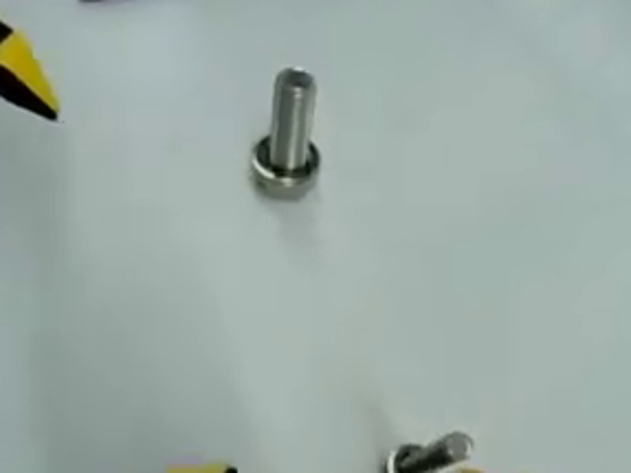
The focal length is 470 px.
Relative to the camera, point (x=86, y=262) sits at a depth of 21.2 cm.
In camera coordinates, point (x=29, y=293) has a depth of 19.8 cm.
The depth of point (x=198, y=410) is 17.8 cm.
The real-world distance between point (x=324, y=31) and point (x=141, y=247) is approximately 24.2 cm.
